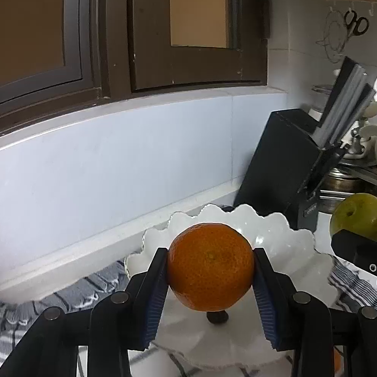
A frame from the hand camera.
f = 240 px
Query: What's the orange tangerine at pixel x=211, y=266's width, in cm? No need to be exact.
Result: 4 cm
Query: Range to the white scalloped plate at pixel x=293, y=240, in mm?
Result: 355 mm
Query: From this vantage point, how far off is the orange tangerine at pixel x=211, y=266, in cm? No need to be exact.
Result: 10 cm
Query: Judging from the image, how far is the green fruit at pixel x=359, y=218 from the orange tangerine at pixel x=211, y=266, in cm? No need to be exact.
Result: 11 cm
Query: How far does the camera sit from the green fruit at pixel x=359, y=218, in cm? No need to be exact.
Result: 13 cm
